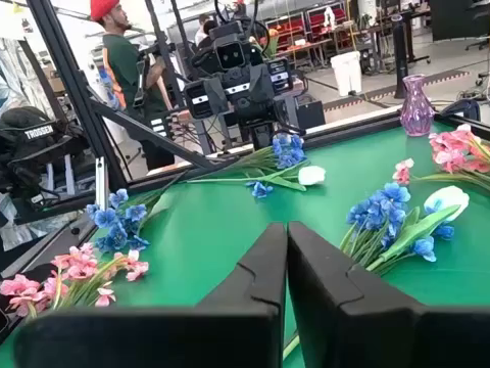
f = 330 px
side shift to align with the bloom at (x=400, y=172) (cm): right by 20.4
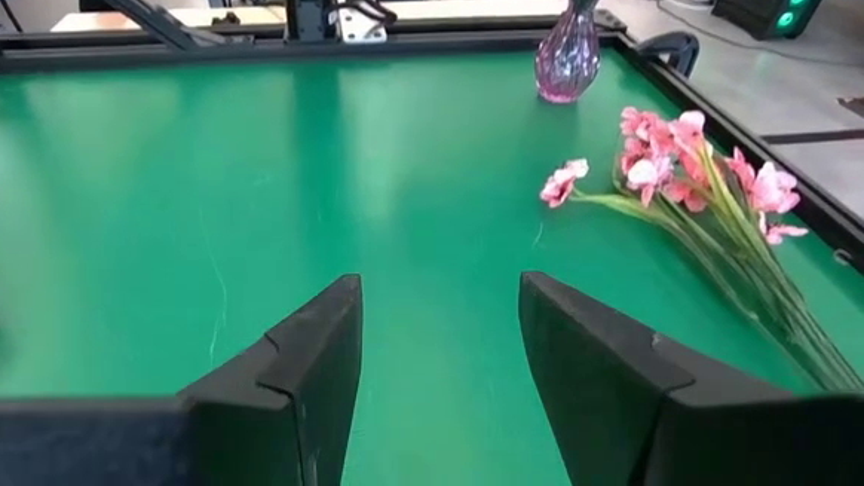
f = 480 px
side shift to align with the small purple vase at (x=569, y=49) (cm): right by 16.1
